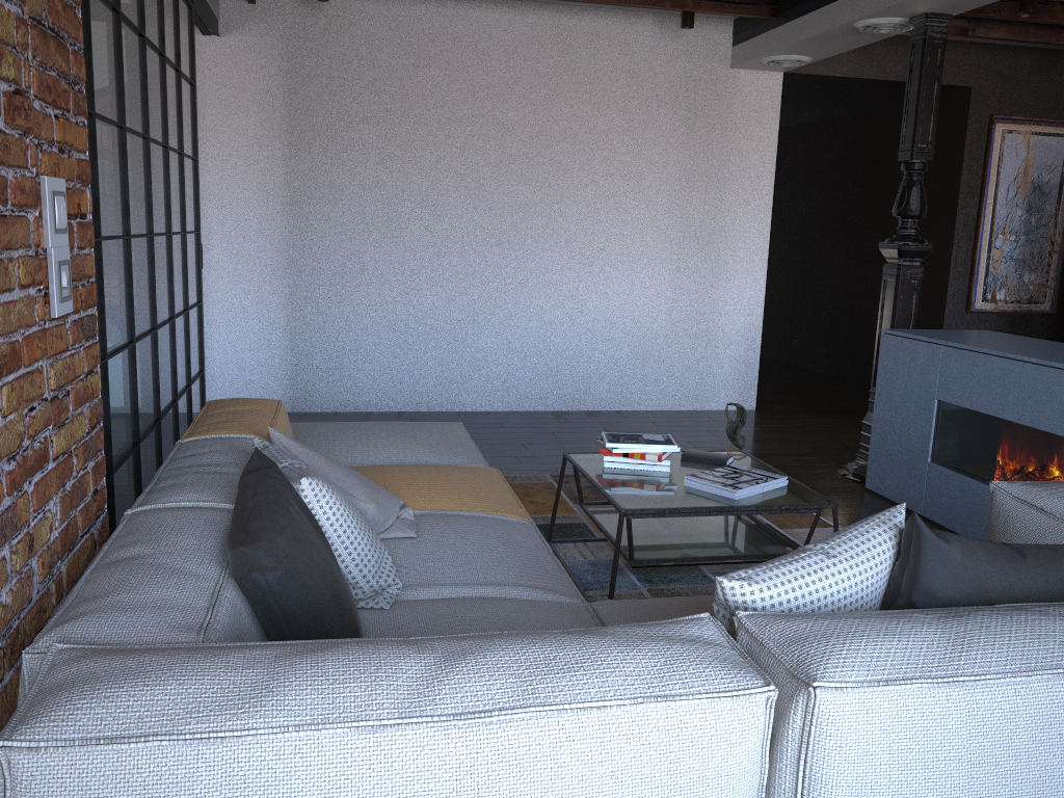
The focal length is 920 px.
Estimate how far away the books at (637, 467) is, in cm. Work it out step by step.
Opposite edges: (603, 464), (670, 467)
Actual span: about 25.7 cm
Span in the image = sqrt((670 - 603)^2 + (467 - 464)^2) = 67 px
Distance from the camera = focal length * actual span / span in the image = 920 * 25.7 / 67 = 352.9 cm
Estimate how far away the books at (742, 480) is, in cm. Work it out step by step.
Opposite edges: (684, 482), (788, 482)
Actual span: about 36.8 cm
Span in the image = 788 - 684 = 104 px
Distance from the camera = focal length * actual span / span in the image = 920 * 36.8 / 104 = 325.5 cm
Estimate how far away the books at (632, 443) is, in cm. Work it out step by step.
Opposite edges: (603, 443), (679, 447)
Actual span: about 29.0 cm
Span in the image = sqrt((679 - 603)^2 + (447 - 443)^2) = 76 px
Distance from the camera = focal length * actual span / span in the image = 920 * 29.0 / 76 = 351.1 cm
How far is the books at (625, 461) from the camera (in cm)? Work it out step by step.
Opposite edges: (603, 461), (670, 462)
Actual span: about 25.6 cm
Span in the image = sqrt((670 - 603)^2 + (462 - 461)^2) = 67 px
Distance from the camera = focal length * actual span / span in the image = 920 * 25.6 / 67 = 351.5 cm
